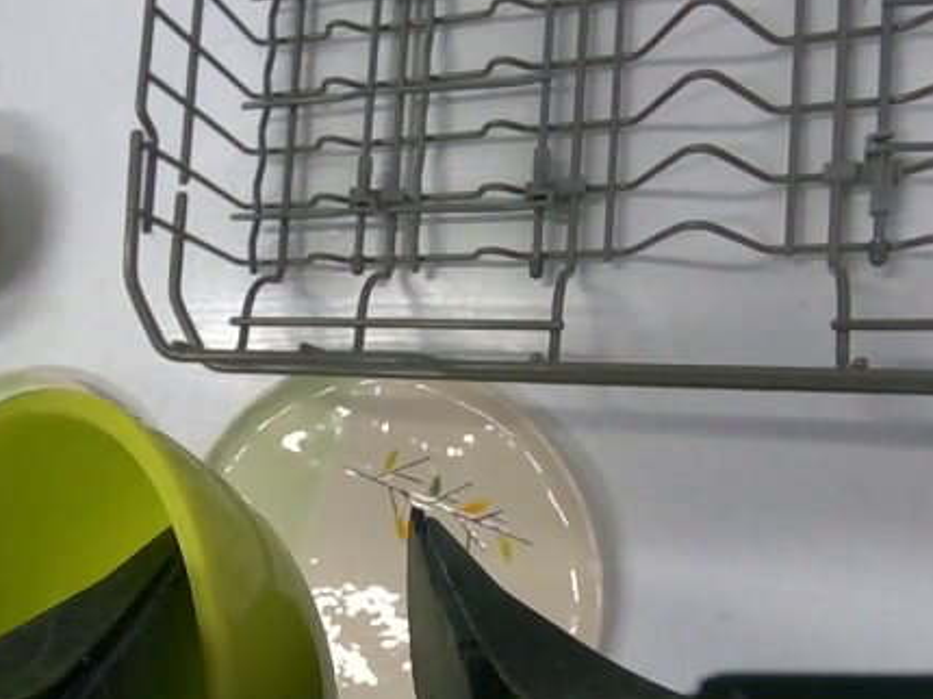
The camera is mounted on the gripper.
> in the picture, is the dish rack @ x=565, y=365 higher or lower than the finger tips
Higher.
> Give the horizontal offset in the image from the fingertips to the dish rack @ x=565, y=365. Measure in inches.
Right by 3.3 in.
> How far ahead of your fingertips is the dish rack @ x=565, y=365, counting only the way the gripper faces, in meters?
0.130 m.
